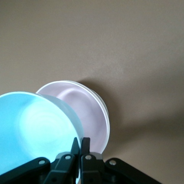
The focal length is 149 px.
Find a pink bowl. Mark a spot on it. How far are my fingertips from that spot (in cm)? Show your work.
Where the fingertips would meet: at (82, 146), depth: about 16.4 cm
Pink bowl: at (88, 115), depth: about 23.8 cm
Ahead = object depth - fingertip depth = 23.8 - 16.4 = 7.4 cm
Right of the fingertips: about 0.3 cm
Down from the fingertips: about -2.4 cm
Total distance = sqrt(ahead^2 + right^2 + down^2) = sqrt(7.4^2 + 0.3^2 + (-2.4)^2) = 7.8 cm
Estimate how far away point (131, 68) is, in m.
0.214
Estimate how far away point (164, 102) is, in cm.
20.4
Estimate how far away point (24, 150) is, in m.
0.193
